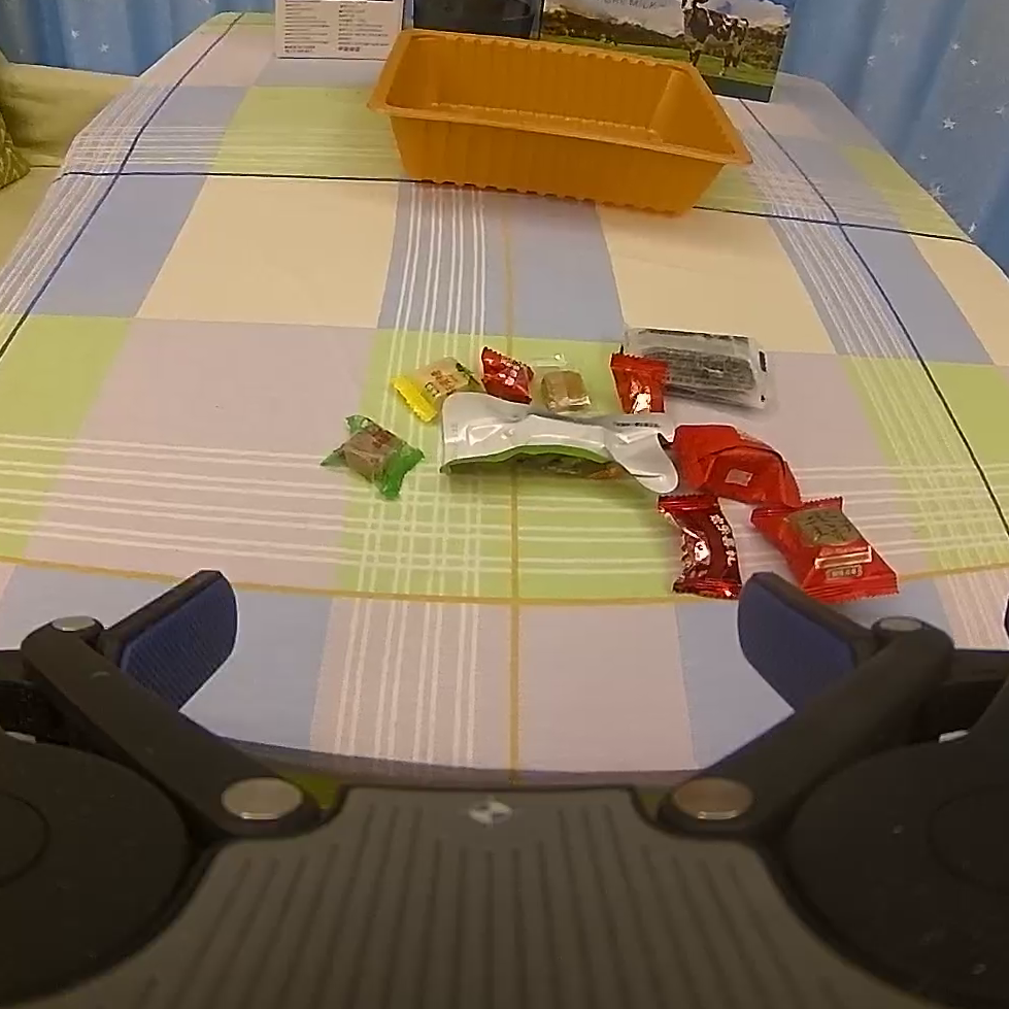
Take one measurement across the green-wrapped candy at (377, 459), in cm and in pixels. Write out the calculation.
Physical size ≈ 3.4 cm
Edge pixels: (344, 440), (406, 476)
Size in the image = √((406 - 344)² + (476 - 440)²) = 72 px
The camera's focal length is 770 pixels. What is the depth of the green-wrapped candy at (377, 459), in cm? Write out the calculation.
Distance = focal length · physical size / size in the image = 770 · 3.4 / 72 = 36.4 cm
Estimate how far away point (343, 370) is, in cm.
40.8
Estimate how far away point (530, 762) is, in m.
0.264
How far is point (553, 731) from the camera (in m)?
0.275
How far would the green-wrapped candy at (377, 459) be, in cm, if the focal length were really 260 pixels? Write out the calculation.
Distance = focal length · physical size / size in the image = 260 · 3.4 / 72 = 12.3 cm
